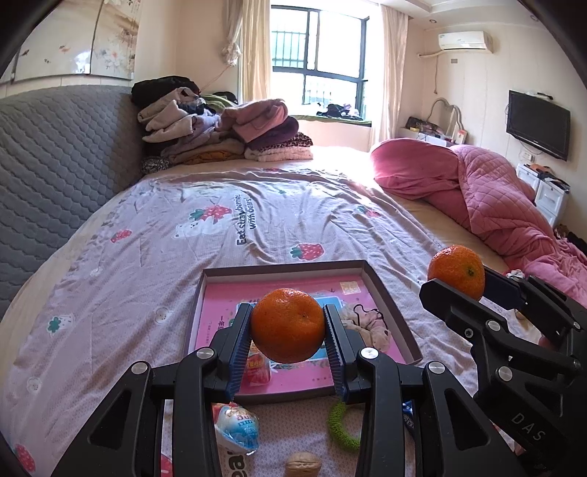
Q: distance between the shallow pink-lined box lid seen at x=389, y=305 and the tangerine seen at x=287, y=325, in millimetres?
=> About 287 mm, straight-line.
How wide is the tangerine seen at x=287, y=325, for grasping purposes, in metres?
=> Approximately 0.036 m.
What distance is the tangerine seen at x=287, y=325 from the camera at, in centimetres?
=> I'd say 9.7 cm.
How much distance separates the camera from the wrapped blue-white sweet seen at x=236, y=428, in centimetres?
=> 15.7 cm or so.
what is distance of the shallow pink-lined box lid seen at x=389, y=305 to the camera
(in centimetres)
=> I'd estimate 33.1 cm.
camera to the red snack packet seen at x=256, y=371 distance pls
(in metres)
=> I'd estimate 0.227 m.
